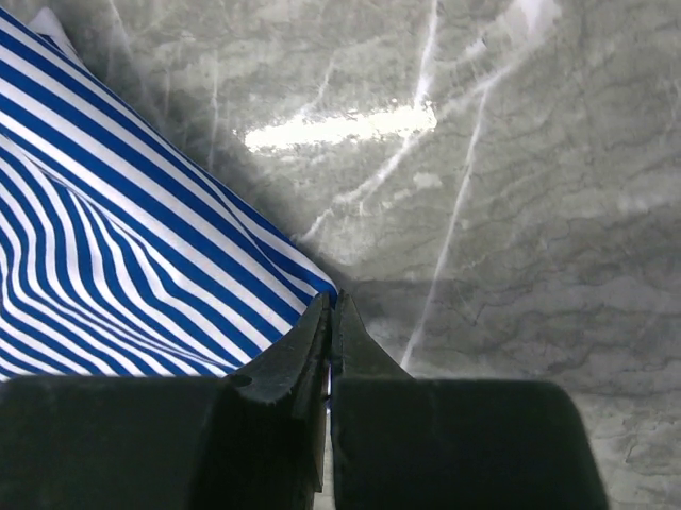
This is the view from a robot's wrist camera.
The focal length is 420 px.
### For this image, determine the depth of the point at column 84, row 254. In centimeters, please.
18.5

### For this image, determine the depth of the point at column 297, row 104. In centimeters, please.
14.6

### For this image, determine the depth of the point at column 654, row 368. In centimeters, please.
12.5

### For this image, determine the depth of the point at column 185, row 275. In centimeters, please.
15.2

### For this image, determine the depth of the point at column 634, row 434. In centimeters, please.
13.2

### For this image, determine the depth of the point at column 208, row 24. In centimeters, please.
15.1

